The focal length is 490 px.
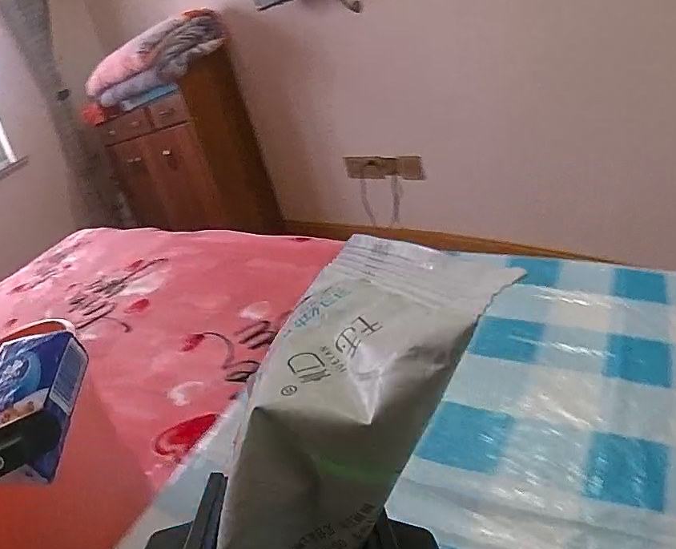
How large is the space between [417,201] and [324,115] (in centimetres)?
50.1

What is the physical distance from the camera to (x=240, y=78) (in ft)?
6.765

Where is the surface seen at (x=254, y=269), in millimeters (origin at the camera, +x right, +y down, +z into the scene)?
(-151, -10, 889)

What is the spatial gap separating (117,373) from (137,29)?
2.293 m

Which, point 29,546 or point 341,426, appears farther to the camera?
point 29,546

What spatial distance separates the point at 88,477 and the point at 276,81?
1921mm

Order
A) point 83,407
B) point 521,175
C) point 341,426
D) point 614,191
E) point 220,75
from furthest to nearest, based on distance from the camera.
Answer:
point 220,75 → point 521,175 → point 614,191 → point 83,407 → point 341,426

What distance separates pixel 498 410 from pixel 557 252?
1396 millimetres

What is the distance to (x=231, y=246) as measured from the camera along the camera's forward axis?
1.013m

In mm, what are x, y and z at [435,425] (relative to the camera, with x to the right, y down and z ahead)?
(69, 102, 327)

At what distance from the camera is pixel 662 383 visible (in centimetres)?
30.6

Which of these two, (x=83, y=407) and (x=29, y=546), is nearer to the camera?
(x=29, y=546)

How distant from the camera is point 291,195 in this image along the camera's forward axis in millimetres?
2265

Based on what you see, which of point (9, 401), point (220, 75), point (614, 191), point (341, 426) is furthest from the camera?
point (220, 75)

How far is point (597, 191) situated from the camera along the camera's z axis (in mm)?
1360

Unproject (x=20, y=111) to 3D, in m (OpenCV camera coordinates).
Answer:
(-1.766, -1.031, 2.309)

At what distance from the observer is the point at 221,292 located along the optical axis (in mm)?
849

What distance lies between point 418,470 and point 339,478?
0.801 feet

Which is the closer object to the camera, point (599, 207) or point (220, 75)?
point (599, 207)

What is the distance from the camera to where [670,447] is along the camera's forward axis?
25.6 centimetres

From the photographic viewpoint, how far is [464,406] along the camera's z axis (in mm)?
336

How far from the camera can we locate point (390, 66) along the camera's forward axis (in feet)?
5.266

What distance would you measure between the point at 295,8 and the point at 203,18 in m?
0.443
